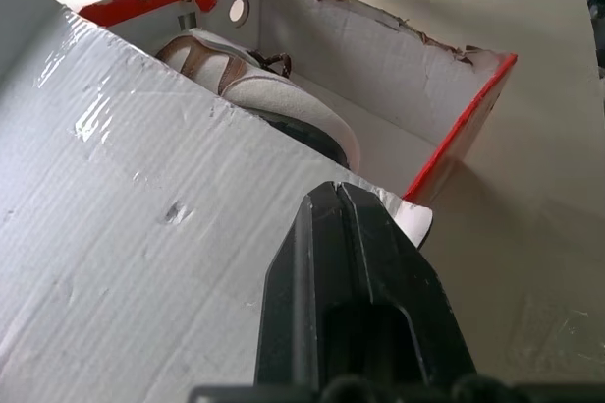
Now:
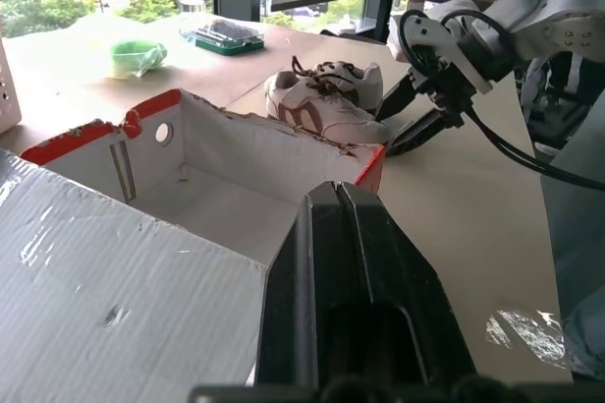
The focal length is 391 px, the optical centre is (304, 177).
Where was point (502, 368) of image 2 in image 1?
[546, 264]
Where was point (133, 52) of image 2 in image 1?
out of view
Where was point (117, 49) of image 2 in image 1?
out of view
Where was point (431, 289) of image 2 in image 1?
on the gripper
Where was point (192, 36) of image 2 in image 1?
out of view
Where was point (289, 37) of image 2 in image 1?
out of view
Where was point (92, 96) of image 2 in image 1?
out of view
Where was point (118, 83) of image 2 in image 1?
out of view
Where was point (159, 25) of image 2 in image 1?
out of view
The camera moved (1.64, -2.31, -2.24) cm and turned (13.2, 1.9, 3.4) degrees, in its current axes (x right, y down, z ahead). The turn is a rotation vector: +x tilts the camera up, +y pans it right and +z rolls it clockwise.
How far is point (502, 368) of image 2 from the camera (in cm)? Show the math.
Same point in image 1: (546, 264)
Lens distortion: small
Corrected for the turn = (546, 264) rotated by (-13.2, -1.9, -3.4) degrees = (554, 347)
Parallax in x = 554 - 502 = 52 px
Pixels from centre = 554 - 304 = 250 px
Depth = (focal length * move right - pixels from centre * move ahead) / parallax = (391 * 1.64 - 250 * (-2.24)) / 52 = (641.24 - (-560)) / 52 = 1201.24 / 52 = 23.1 cm
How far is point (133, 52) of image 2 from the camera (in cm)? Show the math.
Same point in image 1: out of view, so can't triangulate
Estimated depth ~ 54.8 cm
